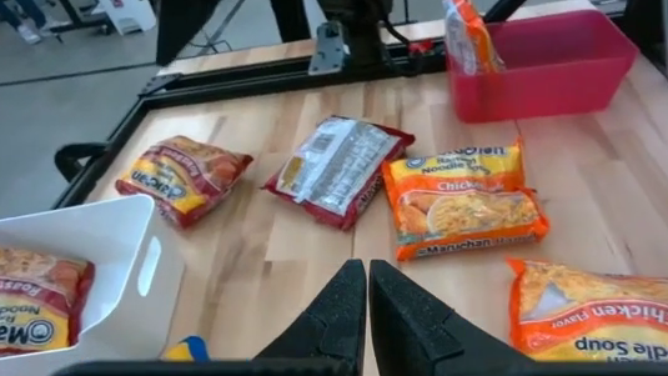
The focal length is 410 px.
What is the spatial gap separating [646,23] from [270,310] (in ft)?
1.867

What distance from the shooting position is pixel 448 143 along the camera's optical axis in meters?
0.470

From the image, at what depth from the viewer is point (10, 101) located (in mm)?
3139

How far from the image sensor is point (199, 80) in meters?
0.685

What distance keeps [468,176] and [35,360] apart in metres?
0.384

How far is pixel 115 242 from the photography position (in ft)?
1.297

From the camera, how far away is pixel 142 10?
364.5 centimetres

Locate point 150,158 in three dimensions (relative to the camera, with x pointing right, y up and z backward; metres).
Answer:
(-0.216, 0.035, -0.475)

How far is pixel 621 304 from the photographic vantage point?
0.260 meters

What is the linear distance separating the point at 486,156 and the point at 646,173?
15.0 cm

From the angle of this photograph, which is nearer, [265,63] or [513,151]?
[513,151]

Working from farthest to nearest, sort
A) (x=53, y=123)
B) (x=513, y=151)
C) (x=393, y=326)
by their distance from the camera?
1. (x=53, y=123)
2. (x=513, y=151)
3. (x=393, y=326)

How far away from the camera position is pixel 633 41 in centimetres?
53.4

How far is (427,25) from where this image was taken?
696 millimetres

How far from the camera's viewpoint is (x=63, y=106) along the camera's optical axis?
2890 mm

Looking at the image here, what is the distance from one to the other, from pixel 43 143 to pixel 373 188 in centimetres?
286.6

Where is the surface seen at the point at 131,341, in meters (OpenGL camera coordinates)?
(-0.157, -0.119, -0.304)

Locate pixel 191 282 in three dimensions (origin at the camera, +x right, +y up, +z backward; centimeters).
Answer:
(-13.8, -9.2, -38.6)

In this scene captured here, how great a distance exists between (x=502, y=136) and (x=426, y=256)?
0.623 feet

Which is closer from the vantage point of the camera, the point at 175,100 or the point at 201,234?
the point at 201,234

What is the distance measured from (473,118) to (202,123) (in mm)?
384

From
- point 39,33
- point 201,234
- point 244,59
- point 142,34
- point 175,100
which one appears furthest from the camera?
point 39,33

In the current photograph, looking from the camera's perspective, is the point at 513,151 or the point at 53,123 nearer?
the point at 513,151
